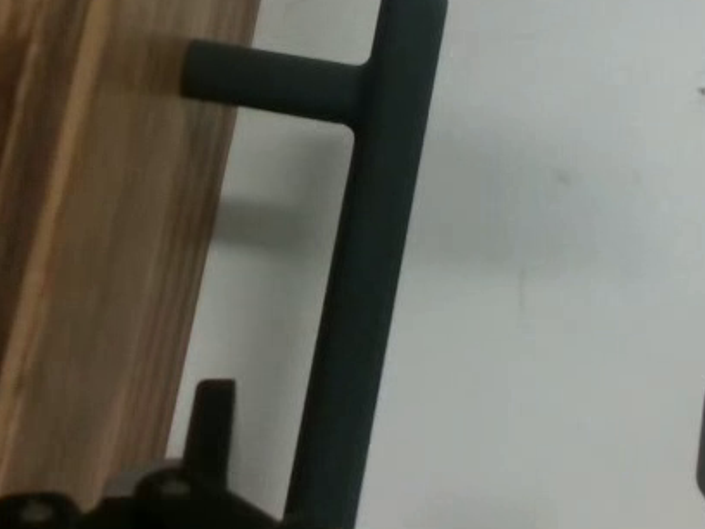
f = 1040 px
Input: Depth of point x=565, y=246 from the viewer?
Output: 294mm
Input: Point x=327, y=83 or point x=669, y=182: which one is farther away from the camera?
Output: point x=669, y=182
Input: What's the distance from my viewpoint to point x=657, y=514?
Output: 281mm
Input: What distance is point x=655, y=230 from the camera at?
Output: 292mm
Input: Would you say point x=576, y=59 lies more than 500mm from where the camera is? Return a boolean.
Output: false
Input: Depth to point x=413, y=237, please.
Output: 299mm
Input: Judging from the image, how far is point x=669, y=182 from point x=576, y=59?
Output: 43mm
